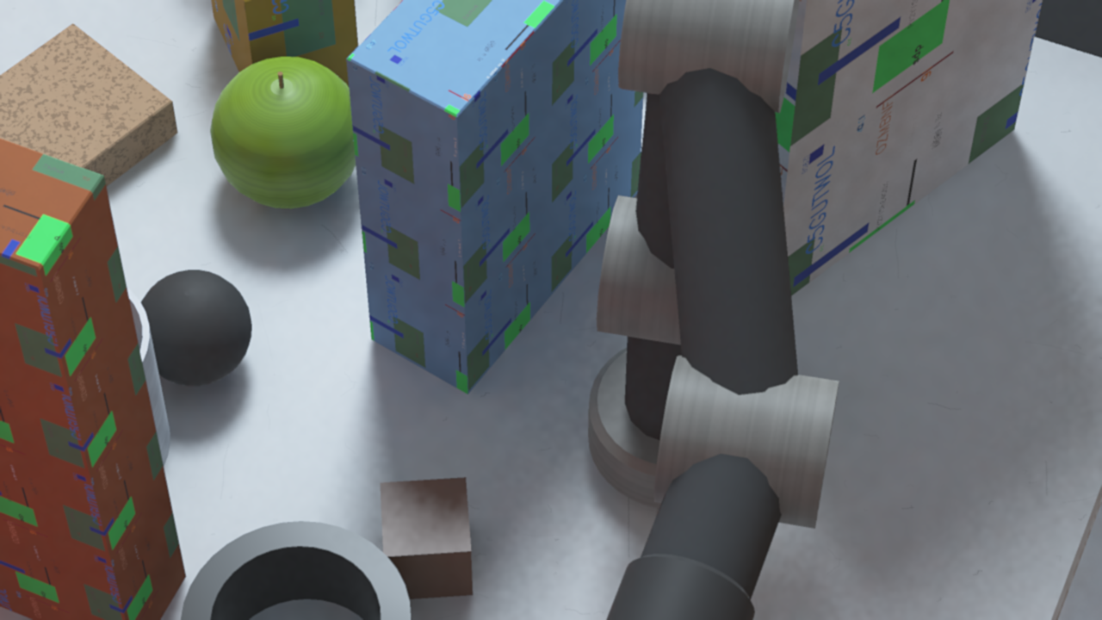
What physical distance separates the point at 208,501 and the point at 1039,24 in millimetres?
744

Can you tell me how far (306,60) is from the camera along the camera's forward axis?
4.628 feet

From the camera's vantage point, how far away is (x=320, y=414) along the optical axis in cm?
135.9

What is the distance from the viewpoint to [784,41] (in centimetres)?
113.0

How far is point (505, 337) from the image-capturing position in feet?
4.504

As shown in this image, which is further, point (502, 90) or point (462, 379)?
point (462, 379)

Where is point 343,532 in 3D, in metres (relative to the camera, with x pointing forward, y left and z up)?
(1.264, 0.094, -0.101)

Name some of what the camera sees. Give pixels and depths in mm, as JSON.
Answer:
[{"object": "cube", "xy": [429, 536], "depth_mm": 1272}]

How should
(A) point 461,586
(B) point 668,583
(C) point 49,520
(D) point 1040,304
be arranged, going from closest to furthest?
(B) point 668,583 < (C) point 49,520 < (A) point 461,586 < (D) point 1040,304

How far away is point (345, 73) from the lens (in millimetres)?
1472

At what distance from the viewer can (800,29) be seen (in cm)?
122.7

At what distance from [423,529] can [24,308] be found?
27.4cm

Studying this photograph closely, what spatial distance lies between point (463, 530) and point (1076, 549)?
292 millimetres

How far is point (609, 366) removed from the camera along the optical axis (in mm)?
1334

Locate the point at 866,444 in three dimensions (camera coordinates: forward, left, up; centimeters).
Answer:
(134.9, -15.3, -6.5)

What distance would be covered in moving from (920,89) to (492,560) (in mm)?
308

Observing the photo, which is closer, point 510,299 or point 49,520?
point 49,520

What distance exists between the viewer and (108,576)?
3.999 feet
